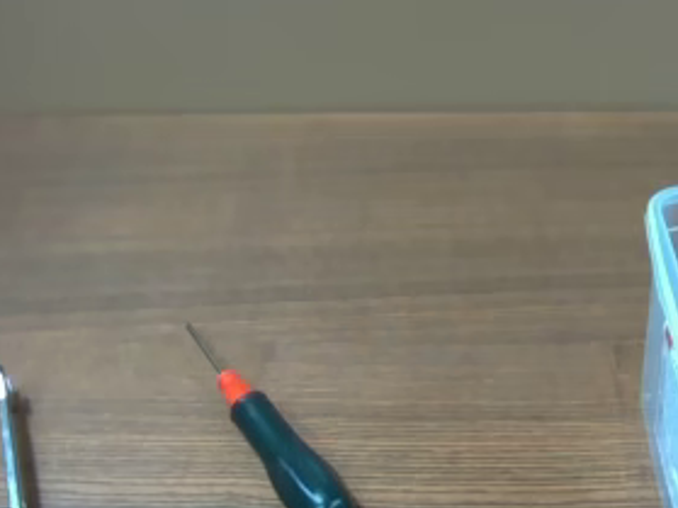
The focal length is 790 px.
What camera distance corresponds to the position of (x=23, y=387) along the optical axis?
378 mm

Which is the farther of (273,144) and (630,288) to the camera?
(273,144)

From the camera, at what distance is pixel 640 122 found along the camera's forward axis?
1.893 feet

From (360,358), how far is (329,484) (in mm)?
91

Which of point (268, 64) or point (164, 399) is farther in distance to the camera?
point (268, 64)

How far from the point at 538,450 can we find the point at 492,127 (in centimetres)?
32.1

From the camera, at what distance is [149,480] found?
32.5 cm

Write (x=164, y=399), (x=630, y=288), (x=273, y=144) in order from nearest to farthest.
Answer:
(x=164, y=399) < (x=630, y=288) < (x=273, y=144)

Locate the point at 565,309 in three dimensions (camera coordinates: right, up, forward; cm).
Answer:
(11.6, -2.9, 39.6)

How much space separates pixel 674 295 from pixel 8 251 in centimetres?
38.6

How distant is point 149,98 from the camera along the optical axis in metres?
0.645

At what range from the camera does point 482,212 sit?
19.04 inches

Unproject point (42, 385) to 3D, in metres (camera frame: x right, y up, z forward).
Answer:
(-0.136, -0.061, 0.379)

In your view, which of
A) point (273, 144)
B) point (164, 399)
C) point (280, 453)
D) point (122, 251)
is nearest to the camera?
point (280, 453)

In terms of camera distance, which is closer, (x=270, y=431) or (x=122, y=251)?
(x=270, y=431)

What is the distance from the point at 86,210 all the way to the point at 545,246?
0.289m

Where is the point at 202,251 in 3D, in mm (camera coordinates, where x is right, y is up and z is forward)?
(-77, 1, 468)

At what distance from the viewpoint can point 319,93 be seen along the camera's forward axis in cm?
62.5

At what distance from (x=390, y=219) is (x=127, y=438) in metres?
0.209

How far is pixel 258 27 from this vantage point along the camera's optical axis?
603 mm

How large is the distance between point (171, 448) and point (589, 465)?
17.4cm

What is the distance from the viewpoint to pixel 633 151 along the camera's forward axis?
0.536 m

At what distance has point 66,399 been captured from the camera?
1.211ft
